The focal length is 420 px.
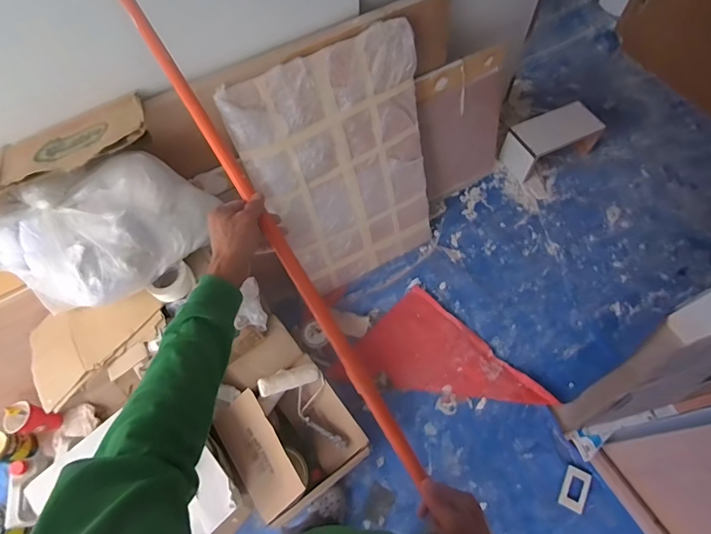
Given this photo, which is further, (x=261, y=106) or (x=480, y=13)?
(x=480, y=13)

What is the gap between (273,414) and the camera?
1346mm

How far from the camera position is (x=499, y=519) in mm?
1326

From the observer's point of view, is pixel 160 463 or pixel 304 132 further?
pixel 304 132

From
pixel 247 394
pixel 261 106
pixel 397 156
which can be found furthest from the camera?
pixel 397 156

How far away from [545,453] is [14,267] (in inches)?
64.18

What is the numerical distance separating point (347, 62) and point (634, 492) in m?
1.54

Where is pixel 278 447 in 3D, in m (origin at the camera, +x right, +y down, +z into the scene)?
(-0.216, 0.505, 1.192)

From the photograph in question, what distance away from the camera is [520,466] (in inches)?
56.44

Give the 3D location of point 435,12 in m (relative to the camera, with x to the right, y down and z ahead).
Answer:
(0.249, -0.795, 1.324)

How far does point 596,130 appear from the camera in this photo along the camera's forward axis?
5.881 feet

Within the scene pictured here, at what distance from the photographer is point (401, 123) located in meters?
1.43

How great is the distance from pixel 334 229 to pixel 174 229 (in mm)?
627

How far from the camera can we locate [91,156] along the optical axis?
90.3 centimetres

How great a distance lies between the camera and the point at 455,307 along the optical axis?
167.9 cm

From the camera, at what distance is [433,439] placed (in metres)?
1.47

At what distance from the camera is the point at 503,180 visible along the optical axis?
6.482 feet

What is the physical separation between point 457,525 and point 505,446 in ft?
3.51

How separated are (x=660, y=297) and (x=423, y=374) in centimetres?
99.2

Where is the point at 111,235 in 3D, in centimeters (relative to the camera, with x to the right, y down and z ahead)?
(-54.8, -7.0, 94.1)

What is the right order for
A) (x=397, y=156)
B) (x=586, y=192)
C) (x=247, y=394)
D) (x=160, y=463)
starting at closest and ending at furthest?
(x=160, y=463) < (x=247, y=394) < (x=397, y=156) < (x=586, y=192)

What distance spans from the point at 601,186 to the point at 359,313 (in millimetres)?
1273

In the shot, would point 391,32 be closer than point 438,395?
Yes
